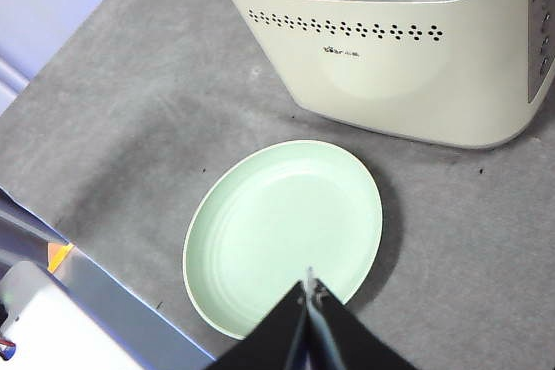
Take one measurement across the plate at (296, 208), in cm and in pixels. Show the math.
Real span ~ 19.6 cm
Opposite edges: (183, 268), (379, 198)
Apparent span = sqrt((379 - 183)**2 + (268 - 198)**2) = 208 px
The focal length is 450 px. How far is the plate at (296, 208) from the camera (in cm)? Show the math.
Depth = focal length * real span / apparent span = 450 * 19.6 / 208 = 42.4 cm
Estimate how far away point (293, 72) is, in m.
0.414
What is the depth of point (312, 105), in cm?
45.4
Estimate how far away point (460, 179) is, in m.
0.387
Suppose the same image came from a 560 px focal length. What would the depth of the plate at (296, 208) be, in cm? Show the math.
Depth = focal length * real span / apparent span = 560 * 19.6 / 208 = 52.8 cm
